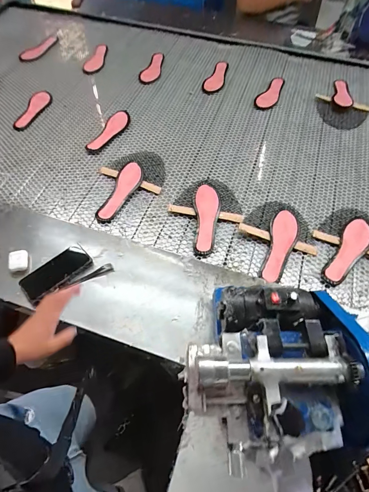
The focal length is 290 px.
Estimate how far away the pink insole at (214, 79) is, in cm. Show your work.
Edge pixels: (227, 63), (205, 93)
Real size across the line of sight ≈ 16.1 cm
Size in the image = √((227 − 205)² + (93 − 63)²) = 37 px
Depth = focal length × real size ÷ size in the image = 290 × 16.1 ÷ 37 = 126.2 cm
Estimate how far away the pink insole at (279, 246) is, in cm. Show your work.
Edge pixels: (286, 209), (272, 282)
Real size across the line of sight ≈ 20.0 cm
Size in the image = √((286 − 272)² + (282 − 209)²) = 74 px
Depth = focal length × real size ÷ size in the image = 290 × 20.0 ÷ 74 = 78.4 cm
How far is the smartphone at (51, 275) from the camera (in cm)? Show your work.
Edge pixels: (24, 294), (86, 253)
Real size across the line of sight ≈ 18.2 cm
Size in the image = √((86 − 24)² + (294 − 253)²) = 74 px
Depth = focal length × real size ÷ size in the image = 290 × 18.2 ÷ 74 = 71.3 cm
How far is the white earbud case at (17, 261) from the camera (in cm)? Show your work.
Edge pixels: (18, 250), (18, 272)
Real size across the line of sight ≈ 5.4 cm
Size in the image = 272 − 250 = 22 px
Depth = focal length × real size ÷ size in the image = 290 × 5.4 ÷ 22 = 71.2 cm
